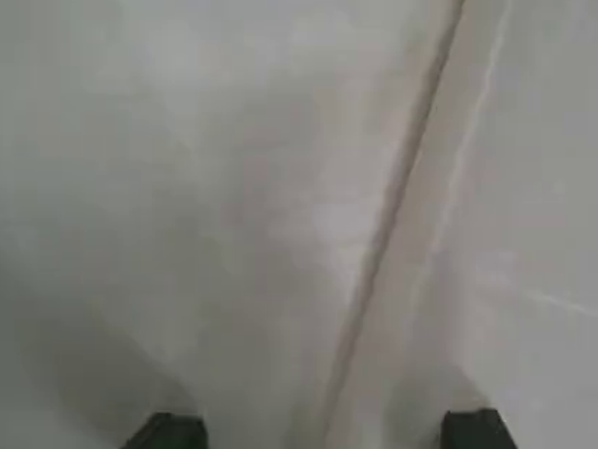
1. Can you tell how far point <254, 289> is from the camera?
6 in.
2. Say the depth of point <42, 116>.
6 in.
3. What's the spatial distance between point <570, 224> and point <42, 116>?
6 in.
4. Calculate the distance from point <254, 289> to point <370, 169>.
2 in.
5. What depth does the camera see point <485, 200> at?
6 in.
